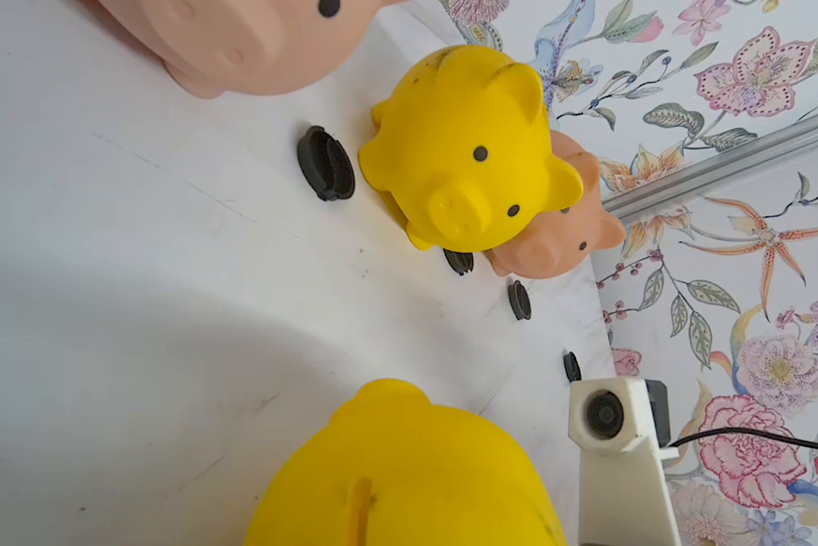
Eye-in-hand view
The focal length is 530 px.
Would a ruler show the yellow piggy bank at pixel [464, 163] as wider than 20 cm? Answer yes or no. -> No
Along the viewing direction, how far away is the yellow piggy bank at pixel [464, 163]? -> 26.7 cm
